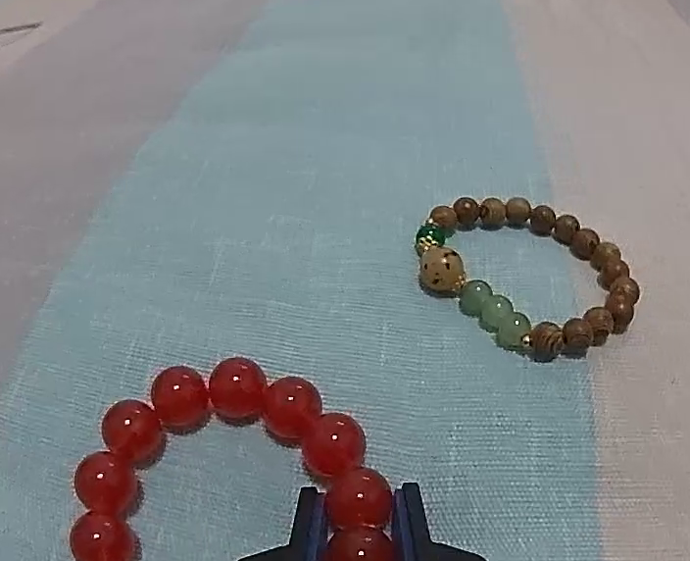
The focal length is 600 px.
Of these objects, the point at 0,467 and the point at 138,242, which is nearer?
the point at 0,467

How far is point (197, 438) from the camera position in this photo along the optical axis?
12.9cm

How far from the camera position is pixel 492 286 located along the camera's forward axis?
158 millimetres

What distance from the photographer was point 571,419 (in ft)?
0.423

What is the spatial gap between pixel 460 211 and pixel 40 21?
0.388 metres

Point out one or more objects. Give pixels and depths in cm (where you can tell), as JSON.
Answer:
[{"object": "red bead bracelet", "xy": [162, 421]}, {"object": "striped bedsheet", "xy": [264, 135], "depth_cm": 22.3}]

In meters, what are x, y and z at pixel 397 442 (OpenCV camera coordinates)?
(0.011, 0.035, 0.127)

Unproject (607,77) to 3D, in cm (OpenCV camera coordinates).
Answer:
(12.9, -10.5, 27.1)

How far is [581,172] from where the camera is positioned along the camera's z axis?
204 millimetres

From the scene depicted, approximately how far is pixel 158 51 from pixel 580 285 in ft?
0.844

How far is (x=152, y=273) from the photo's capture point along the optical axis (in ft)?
0.554

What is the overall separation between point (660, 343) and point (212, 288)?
12.2cm

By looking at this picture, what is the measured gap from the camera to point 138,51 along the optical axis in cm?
30.8

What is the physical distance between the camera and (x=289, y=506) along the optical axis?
0.117m

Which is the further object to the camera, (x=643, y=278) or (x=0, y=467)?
(x=643, y=278)

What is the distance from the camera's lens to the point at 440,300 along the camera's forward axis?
0.511 feet

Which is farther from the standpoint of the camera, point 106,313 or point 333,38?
point 333,38
